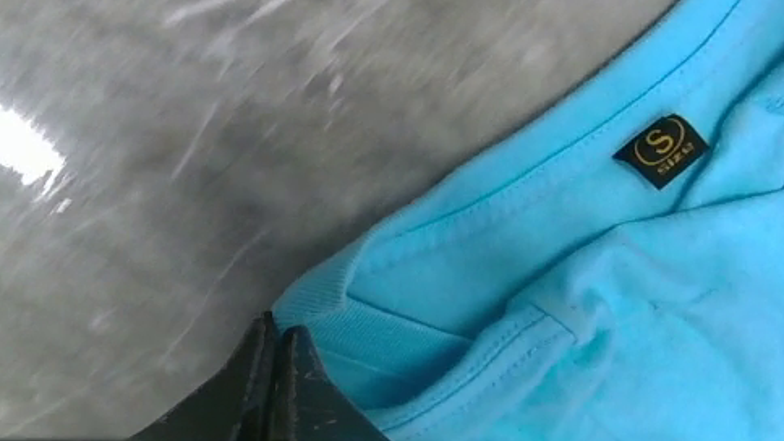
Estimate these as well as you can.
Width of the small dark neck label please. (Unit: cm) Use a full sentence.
The real-world width of the small dark neck label is close to 1.7 centimeters.
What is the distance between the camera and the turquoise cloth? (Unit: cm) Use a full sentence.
Measured from the camera, the turquoise cloth is 16.5 centimeters away.
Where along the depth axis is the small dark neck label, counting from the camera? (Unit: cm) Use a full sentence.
Relative to the camera, the small dark neck label sits at a depth of 16.0 centimeters.
